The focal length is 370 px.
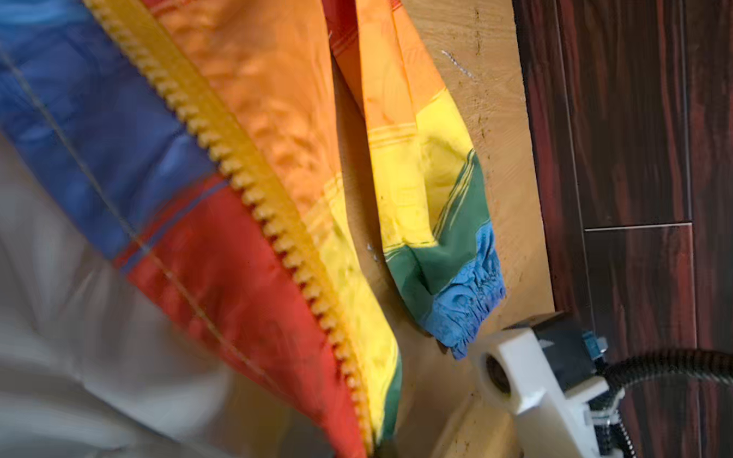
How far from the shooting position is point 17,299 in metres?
0.087

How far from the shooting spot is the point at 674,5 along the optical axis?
0.391 metres

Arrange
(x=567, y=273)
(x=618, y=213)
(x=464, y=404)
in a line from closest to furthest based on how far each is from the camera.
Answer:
(x=464, y=404)
(x=618, y=213)
(x=567, y=273)

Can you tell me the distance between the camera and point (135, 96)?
77mm

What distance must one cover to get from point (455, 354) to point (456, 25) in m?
0.246

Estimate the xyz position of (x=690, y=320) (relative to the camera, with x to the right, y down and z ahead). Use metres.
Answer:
(0.408, 0.109, 0.462)

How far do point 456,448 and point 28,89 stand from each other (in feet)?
0.965

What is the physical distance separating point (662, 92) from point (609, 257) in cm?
19.2

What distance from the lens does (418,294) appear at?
0.728 feet

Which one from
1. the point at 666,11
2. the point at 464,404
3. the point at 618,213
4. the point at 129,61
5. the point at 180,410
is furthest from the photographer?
the point at 618,213

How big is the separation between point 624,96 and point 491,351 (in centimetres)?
40.4

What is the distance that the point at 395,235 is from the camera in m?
0.198

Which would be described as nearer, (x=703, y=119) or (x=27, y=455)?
(x=27, y=455)

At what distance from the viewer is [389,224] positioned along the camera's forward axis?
0.193m

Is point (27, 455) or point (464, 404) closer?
point (27, 455)

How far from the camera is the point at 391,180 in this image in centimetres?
18.5

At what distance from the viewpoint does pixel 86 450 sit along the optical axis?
9.6 centimetres

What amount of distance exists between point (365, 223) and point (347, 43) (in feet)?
0.273

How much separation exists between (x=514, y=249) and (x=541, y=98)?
0.707 ft

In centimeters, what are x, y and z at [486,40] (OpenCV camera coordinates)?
(11.5, -16.6, 36.2)

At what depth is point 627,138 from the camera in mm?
445

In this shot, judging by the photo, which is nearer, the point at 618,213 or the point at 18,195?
the point at 18,195

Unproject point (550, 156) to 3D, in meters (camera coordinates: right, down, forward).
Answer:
(0.246, -0.089, 0.500)
